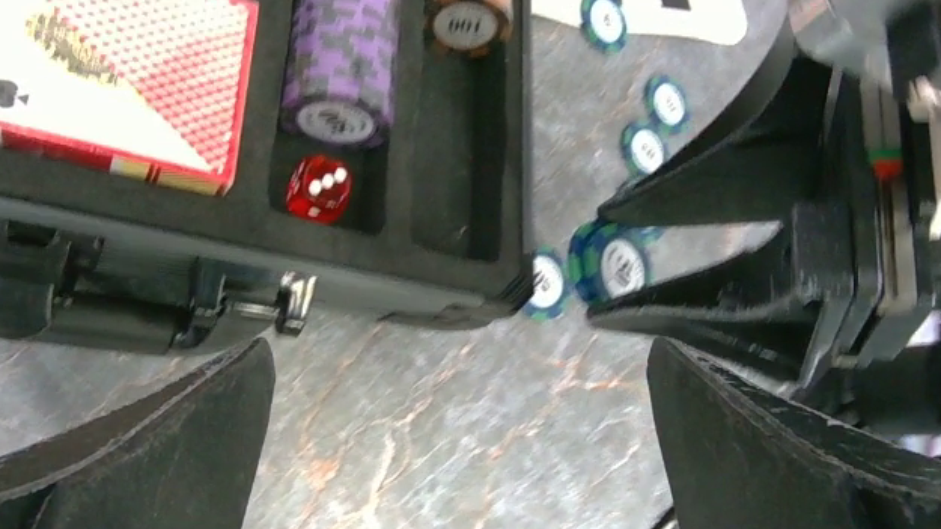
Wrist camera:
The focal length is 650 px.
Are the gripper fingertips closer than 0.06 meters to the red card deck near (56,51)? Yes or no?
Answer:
no
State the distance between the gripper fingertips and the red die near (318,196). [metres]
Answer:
0.097 meters
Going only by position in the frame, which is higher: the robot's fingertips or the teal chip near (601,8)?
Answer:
the teal chip near (601,8)
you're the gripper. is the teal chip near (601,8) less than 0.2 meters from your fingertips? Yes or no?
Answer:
no
